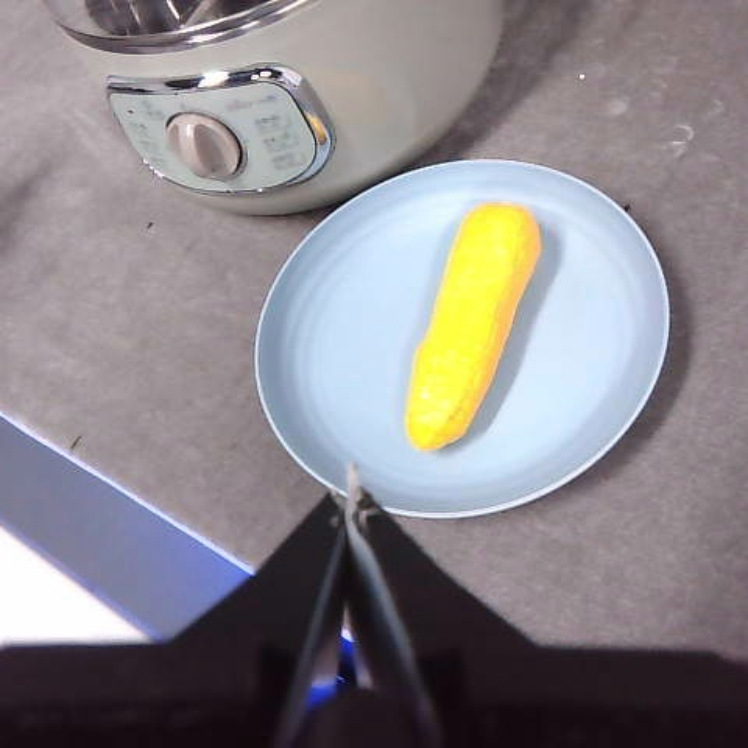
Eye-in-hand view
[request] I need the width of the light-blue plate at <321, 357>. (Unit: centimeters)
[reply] The light-blue plate at <321, 357>: about 19.8 cm.
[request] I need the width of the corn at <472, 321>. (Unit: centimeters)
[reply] The corn at <472, 321>: about 3.7 cm.
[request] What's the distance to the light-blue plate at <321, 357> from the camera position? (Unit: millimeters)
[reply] 374 mm.
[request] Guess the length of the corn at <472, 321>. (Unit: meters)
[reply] About 0.127 m.
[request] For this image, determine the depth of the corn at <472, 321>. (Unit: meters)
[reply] Roughly 0.321 m from the viewpoint.
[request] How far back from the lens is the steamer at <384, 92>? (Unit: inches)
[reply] 14.2 in or so.
